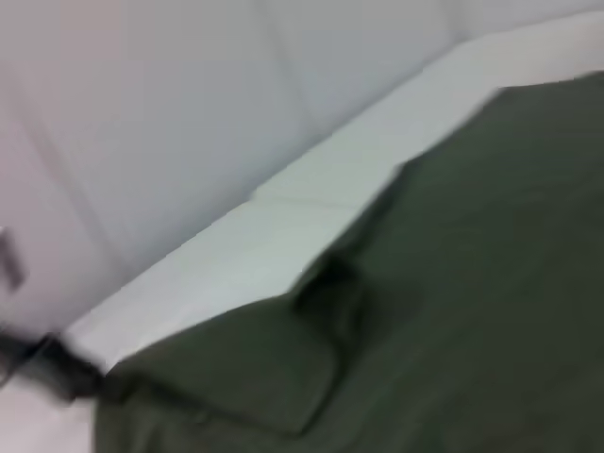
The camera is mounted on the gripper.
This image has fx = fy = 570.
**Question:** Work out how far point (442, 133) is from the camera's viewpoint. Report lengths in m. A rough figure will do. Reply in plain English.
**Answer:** The camera sees point (442, 133) at a depth of 0.79 meters.

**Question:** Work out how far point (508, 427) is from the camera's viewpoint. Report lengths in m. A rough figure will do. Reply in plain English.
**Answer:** The camera sees point (508, 427) at a depth of 0.32 meters.

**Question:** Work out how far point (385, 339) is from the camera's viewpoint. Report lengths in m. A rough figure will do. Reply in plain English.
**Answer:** The camera sees point (385, 339) at a depth of 0.44 meters.

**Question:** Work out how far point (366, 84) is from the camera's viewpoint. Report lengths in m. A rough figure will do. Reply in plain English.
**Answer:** The camera sees point (366, 84) at a depth of 1.05 meters.

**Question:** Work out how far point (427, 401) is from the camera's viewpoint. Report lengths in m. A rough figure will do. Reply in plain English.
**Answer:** The camera sees point (427, 401) at a depth of 0.36 meters.

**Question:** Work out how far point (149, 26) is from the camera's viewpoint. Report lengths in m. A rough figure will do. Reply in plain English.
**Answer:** The camera sees point (149, 26) at a depth of 0.84 meters.

